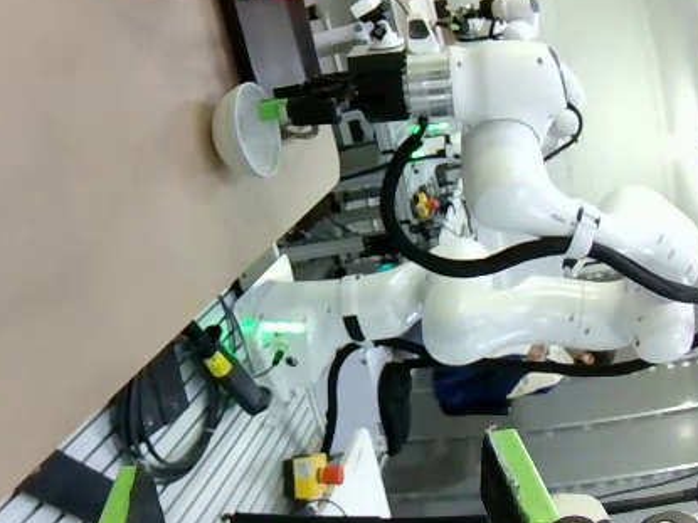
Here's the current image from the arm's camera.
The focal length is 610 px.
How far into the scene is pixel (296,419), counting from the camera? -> The depth is 112.8cm.
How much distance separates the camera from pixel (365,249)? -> Close to 268.0cm.
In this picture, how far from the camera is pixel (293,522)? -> About 70.7cm from the camera.
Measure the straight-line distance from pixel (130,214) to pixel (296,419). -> They're about 70.4cm apart.
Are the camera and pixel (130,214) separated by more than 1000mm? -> No.
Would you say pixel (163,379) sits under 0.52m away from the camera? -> No.
